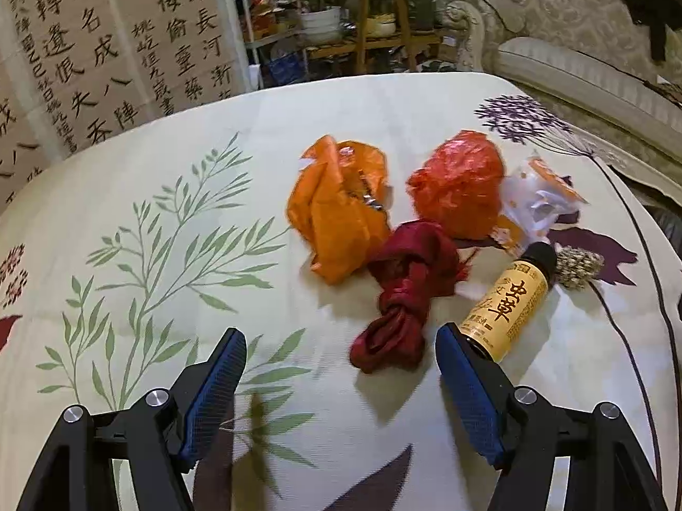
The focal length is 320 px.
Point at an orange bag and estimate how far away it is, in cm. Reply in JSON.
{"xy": [328, 208], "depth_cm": 13.9}
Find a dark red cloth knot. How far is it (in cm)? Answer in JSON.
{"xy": [418, 266], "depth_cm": 13.3}
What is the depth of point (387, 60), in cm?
113.2
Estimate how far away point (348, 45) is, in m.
0.971
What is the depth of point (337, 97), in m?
0.309
